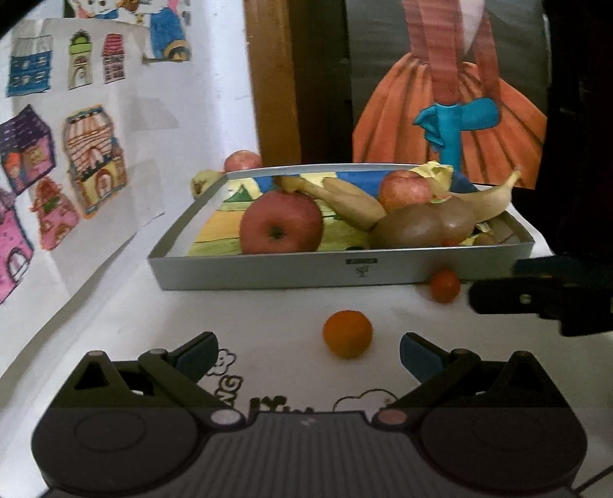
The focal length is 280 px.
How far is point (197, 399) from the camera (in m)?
0.065
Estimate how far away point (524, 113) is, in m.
0.539
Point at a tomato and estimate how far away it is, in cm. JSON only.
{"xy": [445, 286], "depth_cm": 19.8}
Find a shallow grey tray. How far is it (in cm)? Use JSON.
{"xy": [177, 272], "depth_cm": 22.8}
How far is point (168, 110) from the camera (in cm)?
31.4
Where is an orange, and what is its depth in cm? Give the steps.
Pixel: (348, 331)
Edge pixels: (330, 316), (365, 350)
Size in pixels = √((365 - 330)² + (350 - 316)²) = 49 px
Physical size ≈ 3.1 cm
Distance from the camera = focal length × physical size / size in pixels = 280 × 3.1 / 49 = 17.7 cm
